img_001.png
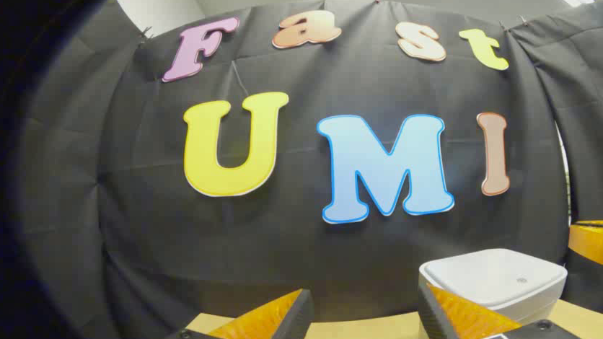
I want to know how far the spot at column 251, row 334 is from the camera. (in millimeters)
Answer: 90 mm
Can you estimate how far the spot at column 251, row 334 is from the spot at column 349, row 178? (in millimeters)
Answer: 525 mm
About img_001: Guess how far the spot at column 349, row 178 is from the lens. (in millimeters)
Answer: 586 mm
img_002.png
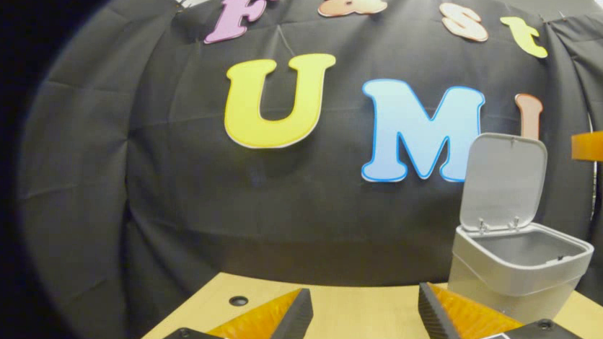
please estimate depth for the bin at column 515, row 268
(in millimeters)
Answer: 162 mm
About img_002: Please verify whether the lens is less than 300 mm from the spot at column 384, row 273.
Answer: no
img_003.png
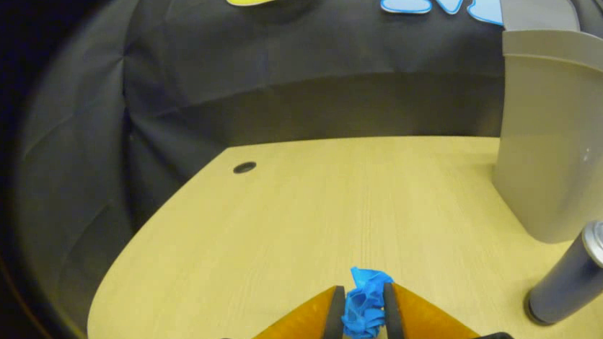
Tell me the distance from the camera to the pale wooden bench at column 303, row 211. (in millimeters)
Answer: 359 mm
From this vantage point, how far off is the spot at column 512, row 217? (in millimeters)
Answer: 225 mm
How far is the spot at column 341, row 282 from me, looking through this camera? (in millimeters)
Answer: 222 mm
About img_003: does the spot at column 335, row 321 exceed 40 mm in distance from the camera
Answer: yes
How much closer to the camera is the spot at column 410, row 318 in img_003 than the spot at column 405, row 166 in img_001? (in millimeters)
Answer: 484 mm
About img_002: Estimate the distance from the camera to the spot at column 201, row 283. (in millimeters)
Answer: 756 mm
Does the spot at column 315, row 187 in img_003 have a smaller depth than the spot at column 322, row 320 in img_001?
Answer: yes
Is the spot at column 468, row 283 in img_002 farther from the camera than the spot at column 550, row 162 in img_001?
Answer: no
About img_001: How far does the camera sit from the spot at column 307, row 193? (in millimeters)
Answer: 602 mm
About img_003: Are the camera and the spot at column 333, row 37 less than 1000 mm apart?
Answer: yes
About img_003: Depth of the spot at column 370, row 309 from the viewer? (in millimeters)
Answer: 103 mm
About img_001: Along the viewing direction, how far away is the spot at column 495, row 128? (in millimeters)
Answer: 523 mm
